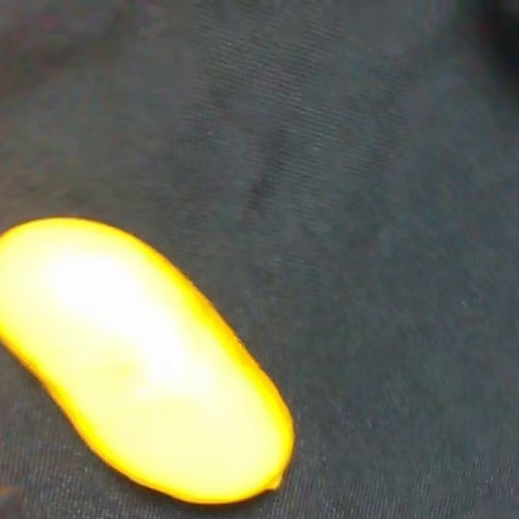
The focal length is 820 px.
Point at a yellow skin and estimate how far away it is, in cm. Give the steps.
Position in the image: (131, 351)
Edge pixels: (23, 225), (251, 495)
Span in the image = sqrt((251 - 23)**2 + (495 - 225)**2) = 353 px
Physical span ~ 11.6 cm
Distance from the camera = focal length * physical span / span in the image = 820 * 11.6 / 353 = 26.9 cm
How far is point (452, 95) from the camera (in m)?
0.315
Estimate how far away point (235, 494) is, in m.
0.280
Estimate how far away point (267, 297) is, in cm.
31.4
